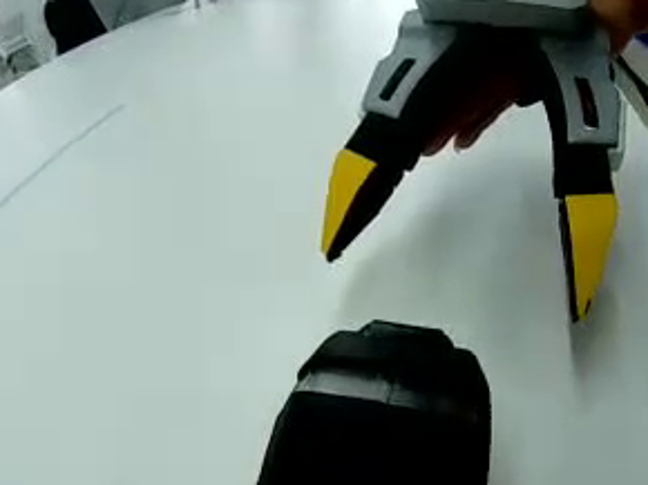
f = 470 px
Input: Quick one: depth of point column 159, row 305 in inches?
Output: 9.2 inches
Input: Is the distance from the camera to point column 280, row 318 greater than the distance to point column 517, row 144? True or false?
Output: false
Input: Which one is more distant from the lens: point column 235, row 374 or point column 74, row 135?
Output: point column 74, row 135
Input: What's the depth to point column 159, row 21 in inches?
Output: 44.4 inches
Input: Distance of point column 273, row 235 from camera < 20 inches? True or false?
Output: true
Input: If you stretched a string from point column 235, row 374 straight to point column 74, row 135, how long would it be in inches?
Output: 16.3 inches
Input: What's the length of the vector from point column 517, row 144 to point column 280, row 318 in inches?
Output: 9.9 inches
